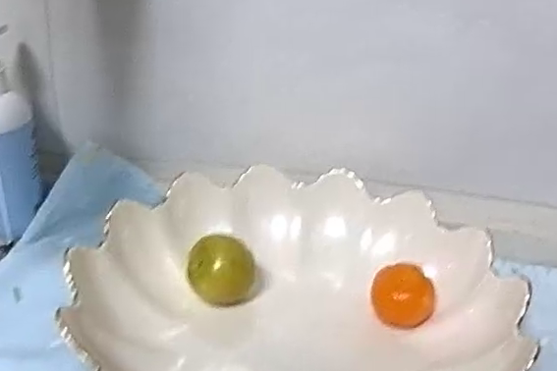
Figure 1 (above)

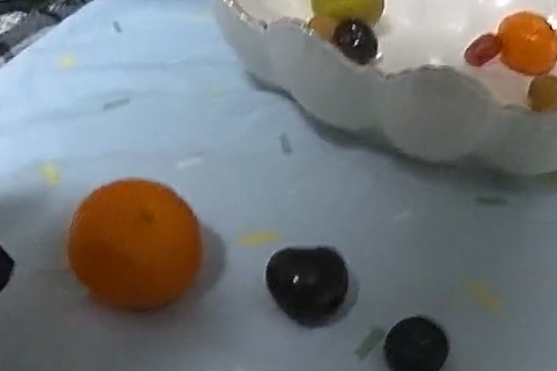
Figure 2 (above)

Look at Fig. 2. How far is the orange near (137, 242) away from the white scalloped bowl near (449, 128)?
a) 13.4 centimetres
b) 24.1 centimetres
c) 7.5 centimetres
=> a
